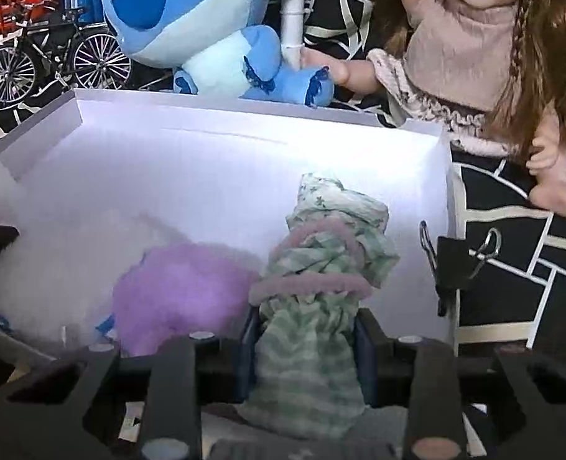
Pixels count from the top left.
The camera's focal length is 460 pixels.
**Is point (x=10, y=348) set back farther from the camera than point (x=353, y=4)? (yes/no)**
no

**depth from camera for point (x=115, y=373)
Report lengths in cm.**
~8.3 cm

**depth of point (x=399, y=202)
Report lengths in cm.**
~27.3 cm

